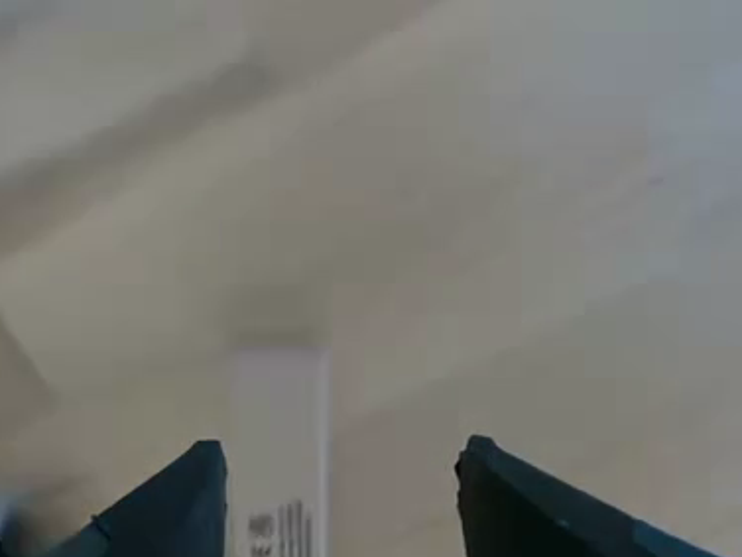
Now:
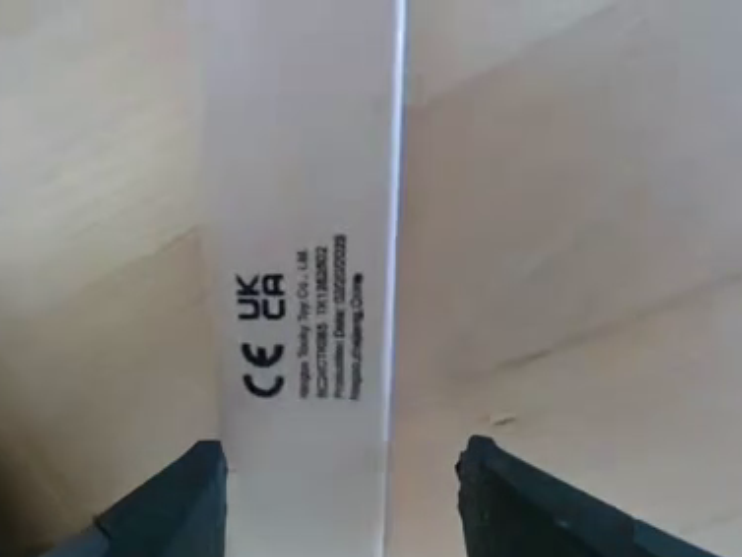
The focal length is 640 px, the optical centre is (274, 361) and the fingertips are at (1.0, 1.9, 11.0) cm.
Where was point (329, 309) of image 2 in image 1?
[294, 533]
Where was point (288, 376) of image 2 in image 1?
out of view
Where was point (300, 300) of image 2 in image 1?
[279, 528]
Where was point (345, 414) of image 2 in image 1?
out of view
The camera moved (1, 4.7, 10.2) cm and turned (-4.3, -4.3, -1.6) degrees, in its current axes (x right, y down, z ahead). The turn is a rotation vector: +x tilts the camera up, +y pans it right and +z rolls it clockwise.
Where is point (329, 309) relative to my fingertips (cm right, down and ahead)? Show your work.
Same point in image 1: (294, 533)
Lens distortion: small
With the camera's turn undone = (294, 533) rotated by (4.3, 4.3, 1.6) degrees = (337, 484)
Parallax in y = 484 - 309 = 175 px
Pixels from centre = 484 - 361 = 123 px
Depth = (focal length * move down - pixels from centre * move ahead) / parallax = (640 * 4.7 - 123 * 10.2) / 175 = (3008 - 1254.6) / 175 = 1753.4 / 175 = 10.0 cm
Right of the camera = (x - centre x) * depth / focal length = (329 - 274) * 10.0 / 640 = 0.9 cm
Down from the camera = (y - centre y) * depth / focal length = (309 - 361) * 10.0 / 640 = -0.8 cm
From the fingertips = (right, down, depth) - fingertips = (0.9, -0.8, 10.0) - (1.0, 1.9, 11.0) = (-0.1, -2.7, -1.0) cm
Would the fingertips close on that exact spot? no
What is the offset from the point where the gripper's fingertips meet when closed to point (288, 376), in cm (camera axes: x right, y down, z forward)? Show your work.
Same point in image 1: out of view, so can't triangulate
Estimated depth ~ 10.6 cm
Right of the camera = (x - centre x) * depth / focal length = (288 - 274) * 10.6 / 640 = 0.2 cm
Down from the camera = (y - centre y) * depth / focal length = (376 - 361) * 10.6 / 640 = 0.2 cm
From the fingertips = (right, down, depth) - fingertips = (0.2, 0.2, 10.6) - (1.0, 1.9, 11.0) = (-0.8, -1.7, -0.4) cm
Would the fingertips close on that exact spot? maybe
